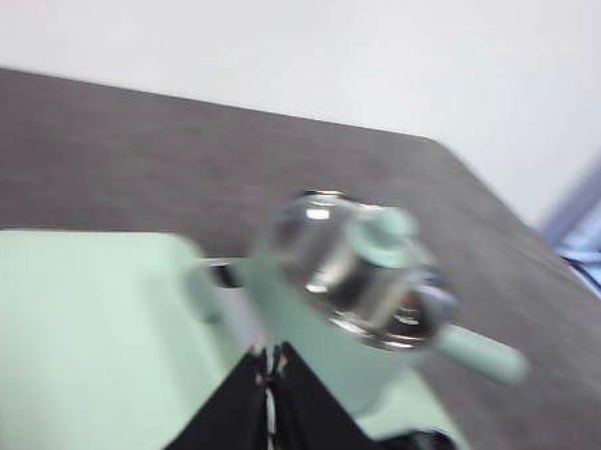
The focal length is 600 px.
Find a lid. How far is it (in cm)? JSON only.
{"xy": [354, 257], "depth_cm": 43.5}
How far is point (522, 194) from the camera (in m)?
1.50
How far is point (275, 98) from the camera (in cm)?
94.6
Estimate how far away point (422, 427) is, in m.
0.47
